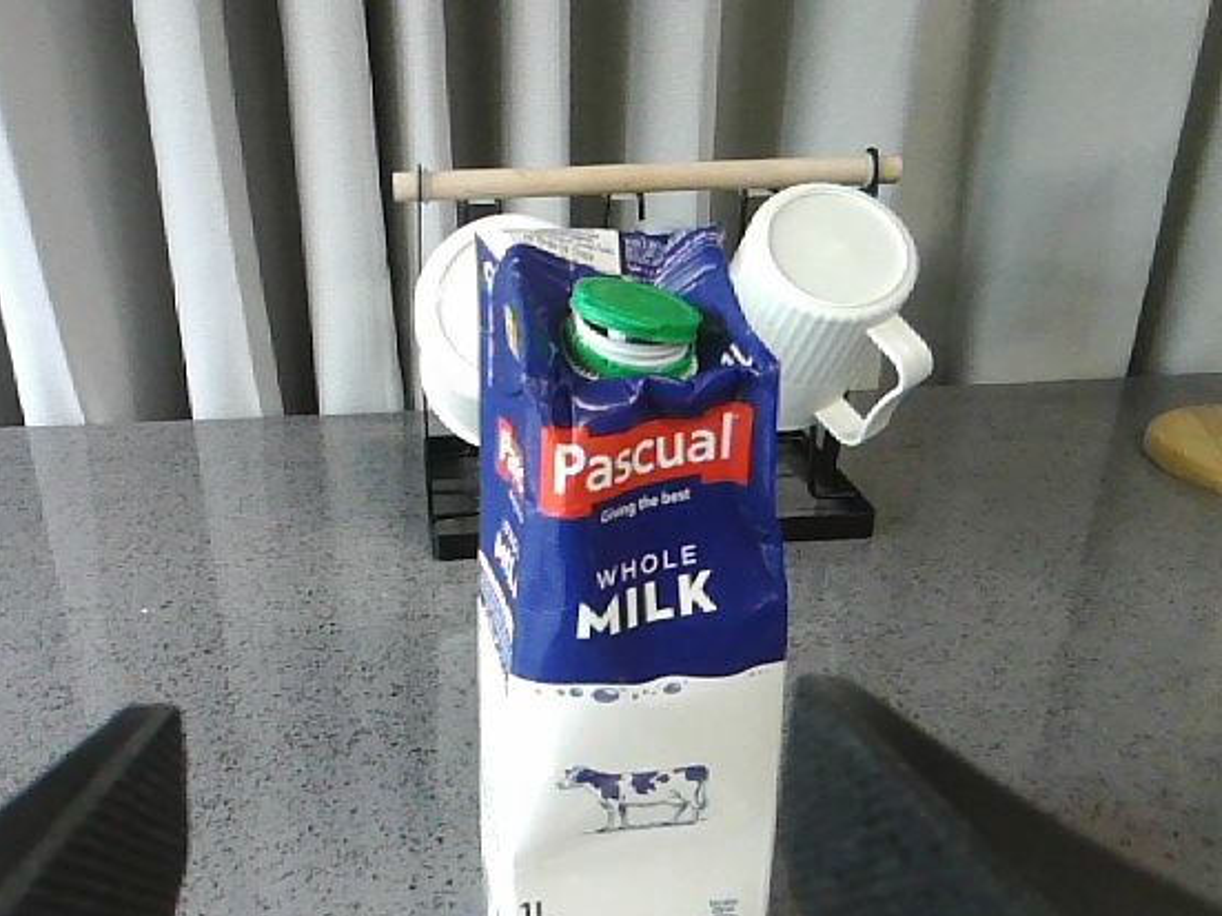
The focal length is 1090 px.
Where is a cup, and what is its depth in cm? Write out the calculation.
Position in the image: (826, 260)
Edges: (799, 187), (876, 430)
Apparent size = sqrt((876 - 799)**2 + (430 - 187)**2) = 255 px
Real size ~ 11.6 cm
Depth = focal length * real size / apparent size = 1090 * 11.6 / 255 = 49.6 cm
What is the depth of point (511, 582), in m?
0.257
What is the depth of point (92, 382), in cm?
70.3
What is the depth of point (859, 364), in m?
0.503
